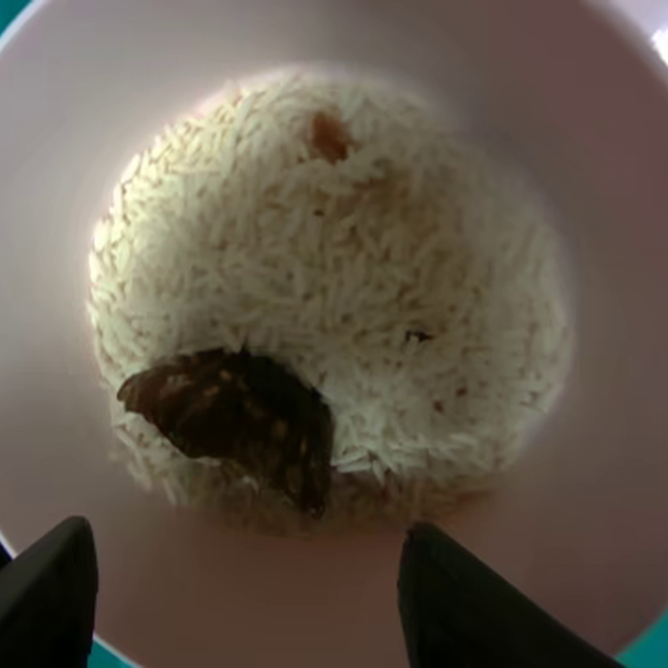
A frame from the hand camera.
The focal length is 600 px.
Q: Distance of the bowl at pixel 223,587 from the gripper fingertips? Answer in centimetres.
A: about 2.4cm
